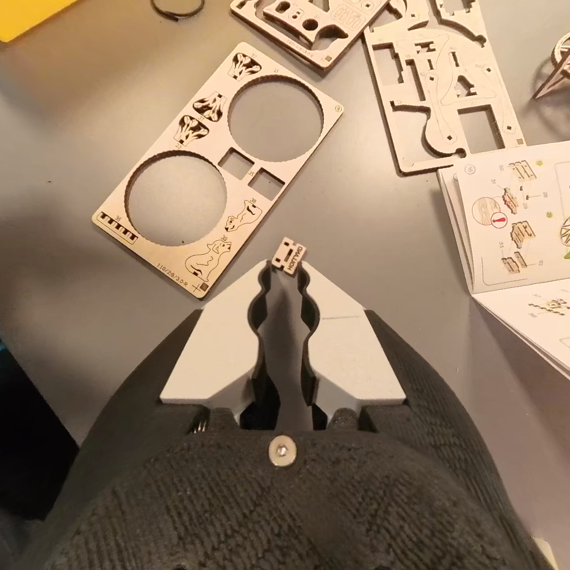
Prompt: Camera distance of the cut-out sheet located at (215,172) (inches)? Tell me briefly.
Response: Close to 6 in.

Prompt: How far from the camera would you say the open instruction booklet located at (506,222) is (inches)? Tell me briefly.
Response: I'd estimate 6 in.

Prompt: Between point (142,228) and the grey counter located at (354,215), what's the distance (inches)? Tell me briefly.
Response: My estimate is 6 in.

